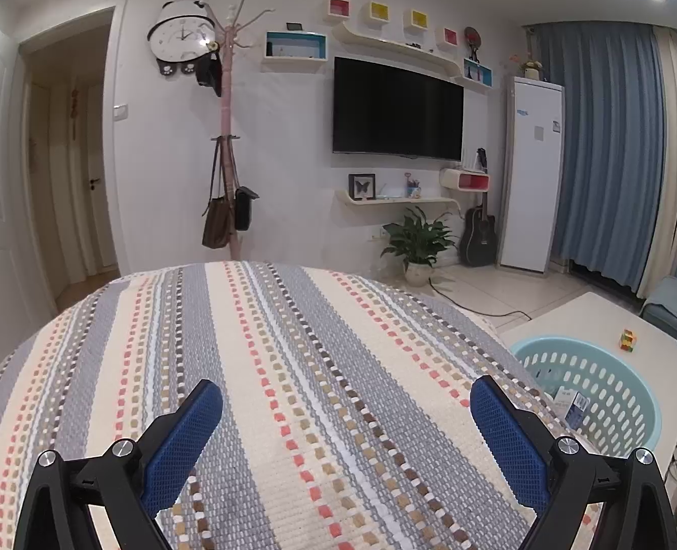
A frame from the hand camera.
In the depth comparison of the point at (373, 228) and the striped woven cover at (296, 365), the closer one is the striped woven cover at (296, 365).
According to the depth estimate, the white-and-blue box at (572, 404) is 36 cm from the camera.
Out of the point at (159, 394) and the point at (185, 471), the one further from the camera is the point at (159, 394).
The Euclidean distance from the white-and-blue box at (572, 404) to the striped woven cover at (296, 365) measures 44 cm.
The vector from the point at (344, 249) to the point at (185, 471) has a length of 203 cm.
